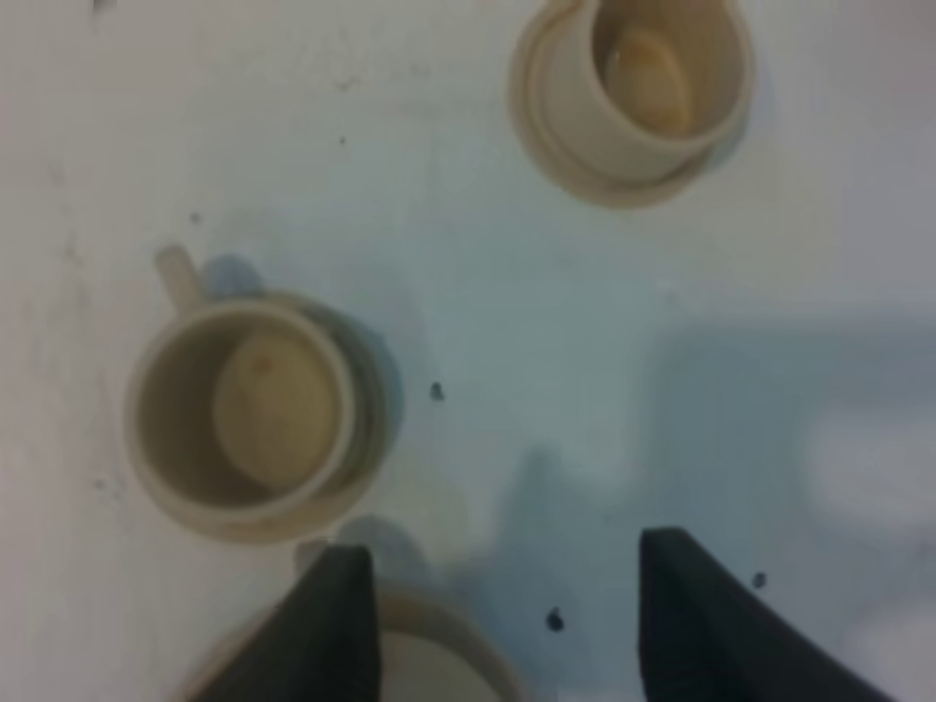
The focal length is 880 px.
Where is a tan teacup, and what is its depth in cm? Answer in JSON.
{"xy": [244, 395], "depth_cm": 25.4}
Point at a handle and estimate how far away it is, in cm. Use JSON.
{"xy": [177, 271], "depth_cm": 26.0}
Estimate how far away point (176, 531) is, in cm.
25.1
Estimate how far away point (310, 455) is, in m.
0.253
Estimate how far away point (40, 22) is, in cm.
26.0
